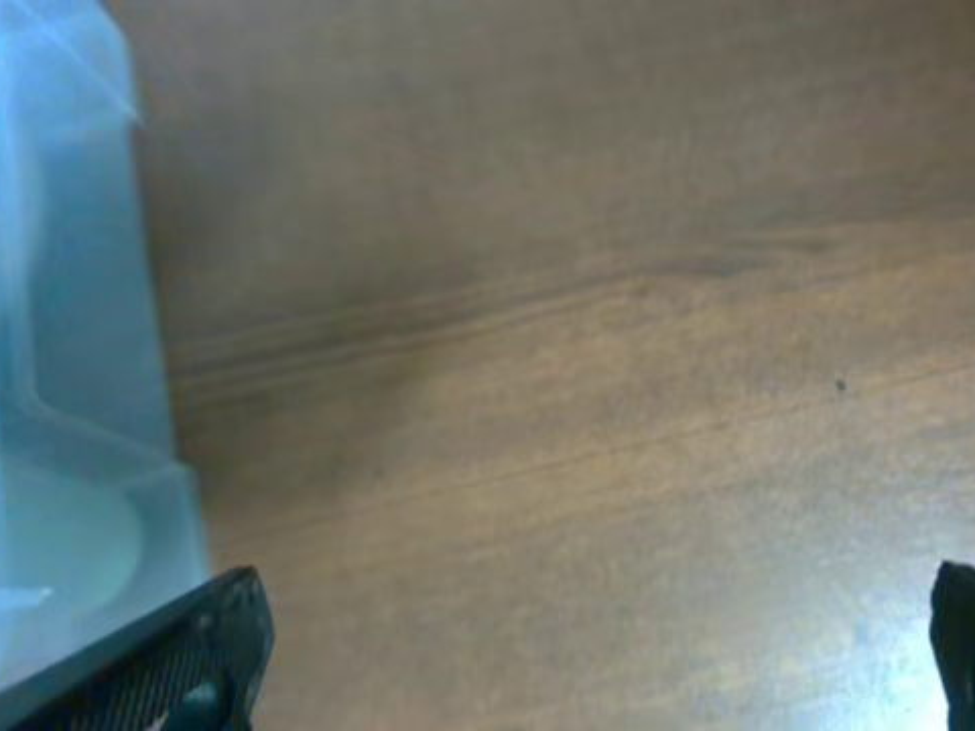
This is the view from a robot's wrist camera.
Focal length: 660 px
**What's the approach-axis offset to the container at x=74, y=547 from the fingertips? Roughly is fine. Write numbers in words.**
twelve centimetres

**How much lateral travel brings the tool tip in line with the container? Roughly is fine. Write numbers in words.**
nineteen centimetres to the left

